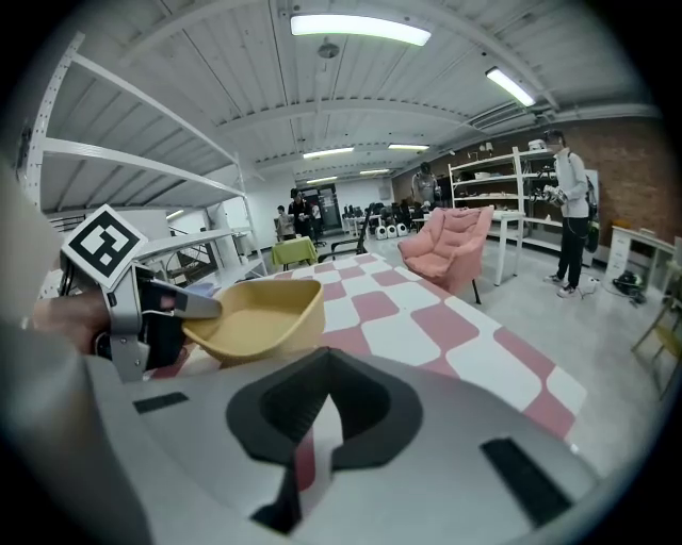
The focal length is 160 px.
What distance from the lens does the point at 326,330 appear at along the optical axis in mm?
224

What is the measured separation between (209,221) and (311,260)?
5.290 feet

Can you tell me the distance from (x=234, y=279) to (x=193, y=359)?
1.18 metres

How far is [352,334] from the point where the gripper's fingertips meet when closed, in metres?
0.11

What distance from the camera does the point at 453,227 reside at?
128.2 centimetres

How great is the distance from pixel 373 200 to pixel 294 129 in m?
3.32

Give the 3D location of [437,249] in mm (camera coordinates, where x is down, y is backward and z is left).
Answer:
(-218, -1380, -1002)

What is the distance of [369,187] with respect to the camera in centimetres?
501.9

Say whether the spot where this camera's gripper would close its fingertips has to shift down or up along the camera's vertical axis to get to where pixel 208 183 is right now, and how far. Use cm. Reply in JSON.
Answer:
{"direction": "up", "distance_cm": 74.4}

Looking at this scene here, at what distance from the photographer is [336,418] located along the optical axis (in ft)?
0.36

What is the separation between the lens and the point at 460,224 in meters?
1.21

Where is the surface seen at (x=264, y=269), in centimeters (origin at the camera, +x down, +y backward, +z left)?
(-3.3, -203.6, 90.0)

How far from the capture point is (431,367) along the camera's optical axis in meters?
0.13

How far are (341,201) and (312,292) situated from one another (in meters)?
5.38

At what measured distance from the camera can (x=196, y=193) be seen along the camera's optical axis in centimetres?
107.1

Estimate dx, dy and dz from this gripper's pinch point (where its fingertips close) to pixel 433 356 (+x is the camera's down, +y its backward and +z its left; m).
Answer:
(0.037, -0.039, -0.115)

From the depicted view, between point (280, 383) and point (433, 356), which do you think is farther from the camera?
point (433, 356)

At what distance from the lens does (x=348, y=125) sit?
273.6 centimetres

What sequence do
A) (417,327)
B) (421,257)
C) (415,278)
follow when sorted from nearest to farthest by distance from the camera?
(417,327) → (415,278) → (421,257)

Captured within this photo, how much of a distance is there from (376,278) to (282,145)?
4.25 meters

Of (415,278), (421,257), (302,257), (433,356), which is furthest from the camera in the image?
(302,257)

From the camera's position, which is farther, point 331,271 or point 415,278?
point 331,271

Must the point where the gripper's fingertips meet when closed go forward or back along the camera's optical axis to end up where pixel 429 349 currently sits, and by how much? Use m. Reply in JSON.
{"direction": "forward", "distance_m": 0.047}

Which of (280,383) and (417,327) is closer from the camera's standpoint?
(280,383)

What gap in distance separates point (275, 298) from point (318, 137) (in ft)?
14.16

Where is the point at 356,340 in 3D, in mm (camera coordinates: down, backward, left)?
(87, -196, -30)

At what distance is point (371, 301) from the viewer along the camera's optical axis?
10.76 inches
